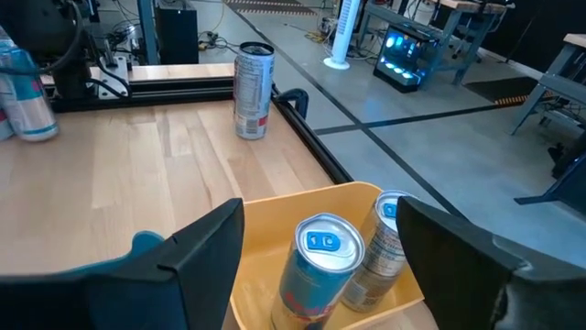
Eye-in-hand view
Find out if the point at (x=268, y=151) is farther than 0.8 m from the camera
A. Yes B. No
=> B.
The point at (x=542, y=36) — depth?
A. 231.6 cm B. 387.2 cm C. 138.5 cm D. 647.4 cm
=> B.
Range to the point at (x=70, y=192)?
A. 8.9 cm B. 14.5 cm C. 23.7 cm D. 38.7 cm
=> D.
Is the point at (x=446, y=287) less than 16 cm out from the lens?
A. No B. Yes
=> B.
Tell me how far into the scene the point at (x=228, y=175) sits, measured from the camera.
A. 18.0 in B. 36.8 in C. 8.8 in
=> A.
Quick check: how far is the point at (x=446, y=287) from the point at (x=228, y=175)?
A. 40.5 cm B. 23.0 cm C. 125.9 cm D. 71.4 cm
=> A.
